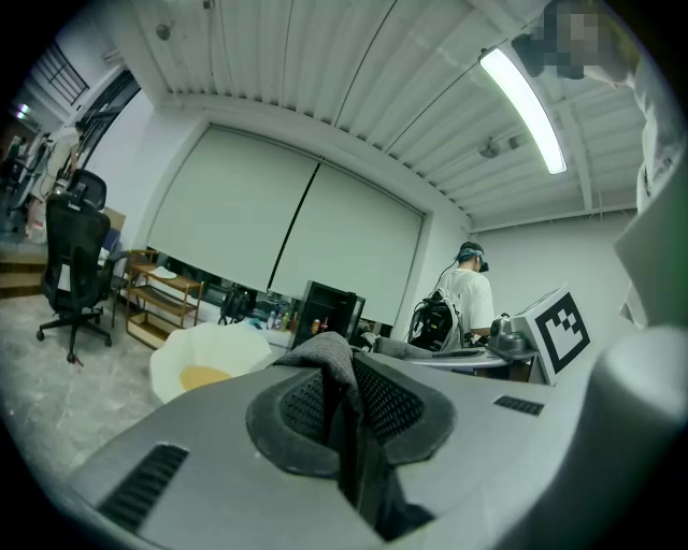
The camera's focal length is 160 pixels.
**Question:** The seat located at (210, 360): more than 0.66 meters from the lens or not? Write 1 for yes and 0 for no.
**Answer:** 1

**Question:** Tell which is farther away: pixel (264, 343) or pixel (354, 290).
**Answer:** Pixel (354, 290)

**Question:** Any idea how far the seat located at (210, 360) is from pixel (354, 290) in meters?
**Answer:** 1.59 meters

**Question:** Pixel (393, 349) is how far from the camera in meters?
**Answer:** 0.17 meters

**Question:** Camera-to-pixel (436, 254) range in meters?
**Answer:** 2.14 meters

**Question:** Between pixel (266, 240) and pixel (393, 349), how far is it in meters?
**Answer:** 1.80 meters

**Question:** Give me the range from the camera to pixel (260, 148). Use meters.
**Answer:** 1.58 meters

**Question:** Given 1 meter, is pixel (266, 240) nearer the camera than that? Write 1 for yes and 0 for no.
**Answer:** 0

